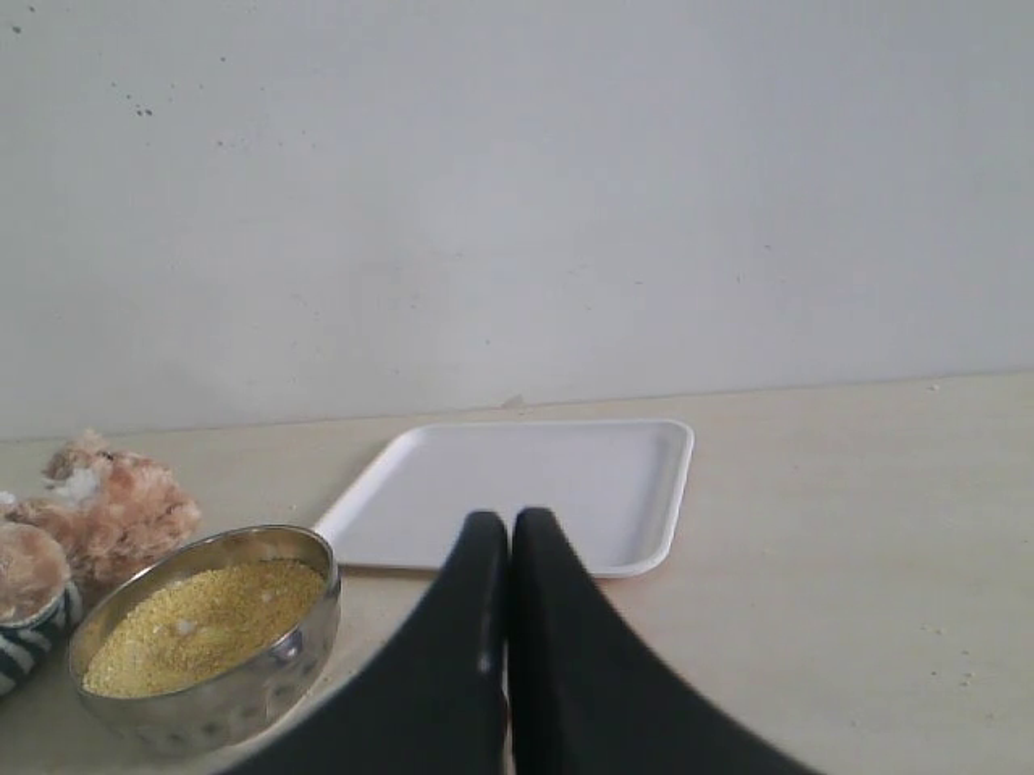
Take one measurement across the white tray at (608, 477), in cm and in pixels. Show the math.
True size ~ 25.8 cm
Edge pixels: (341, 498), (680, 498)
Apparent size = 680 - 341 = 339 px
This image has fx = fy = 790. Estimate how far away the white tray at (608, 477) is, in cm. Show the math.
Distance from the camera = focal length * true size / apparent size = 790 * 25.8 / 339 = 60.1 cm
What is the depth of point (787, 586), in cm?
44.4
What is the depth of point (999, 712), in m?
0.345
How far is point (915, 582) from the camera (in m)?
0.430
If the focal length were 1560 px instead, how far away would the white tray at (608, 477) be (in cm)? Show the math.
Distance from the camera = focal length * true size / apparent size = 1560 * 25.8 / 339 = 118.7 cm
